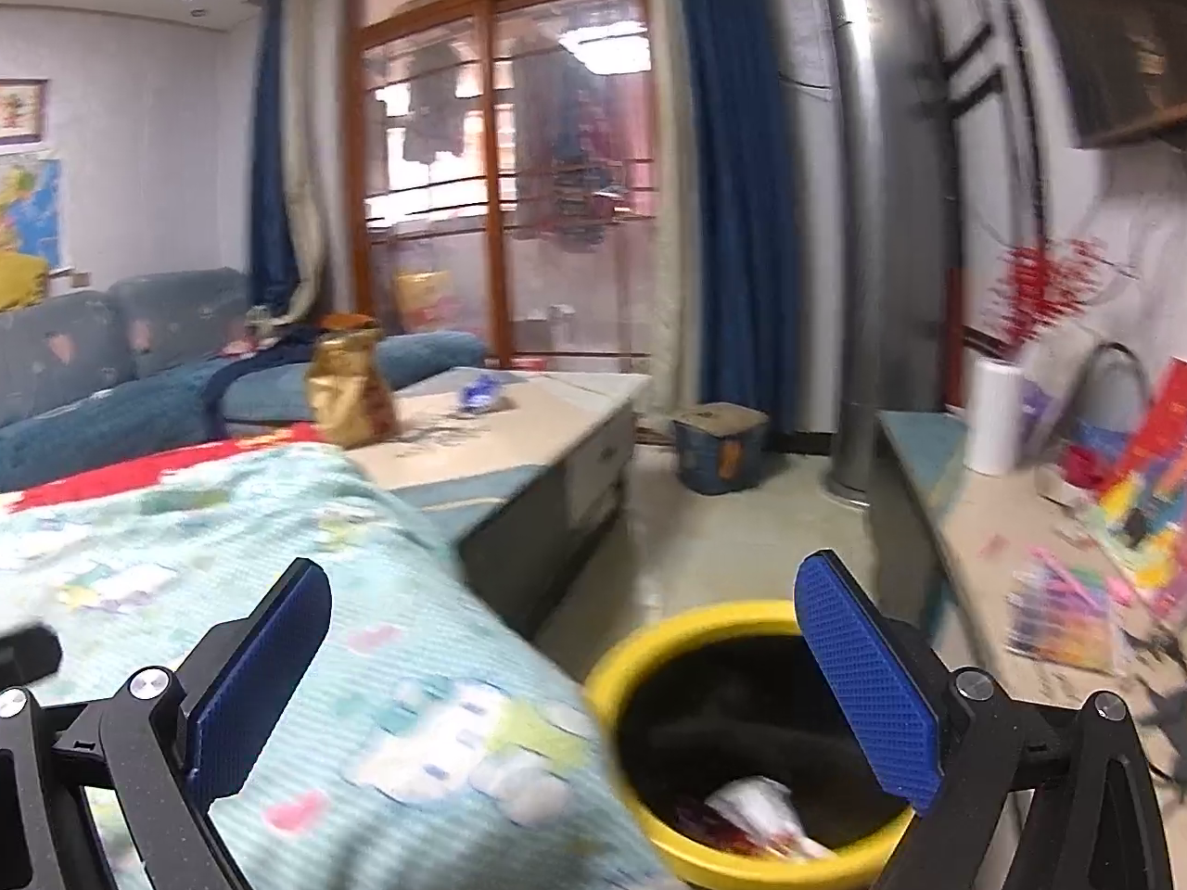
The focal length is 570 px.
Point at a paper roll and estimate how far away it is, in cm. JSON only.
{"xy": [994, 414], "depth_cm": 78.3}
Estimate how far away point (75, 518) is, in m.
0.47
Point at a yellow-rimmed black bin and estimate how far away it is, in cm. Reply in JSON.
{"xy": [705, 628], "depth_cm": 43.9}
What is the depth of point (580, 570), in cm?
148.3
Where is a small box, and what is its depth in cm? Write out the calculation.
Location: (719, 447)
Opposite edges: (675, 453), (766, 445)
Size in the image = sqrt((766 - 675)**2 + (453 - 445)**2) = 91 px
True size ~ 32.1 cm
Depth = focal length * true size / size in the image = 570 * 32.1 / 91 = 201.1 cm
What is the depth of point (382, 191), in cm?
285.5
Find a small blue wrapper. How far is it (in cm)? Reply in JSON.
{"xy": [482, 396], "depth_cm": 145.3}
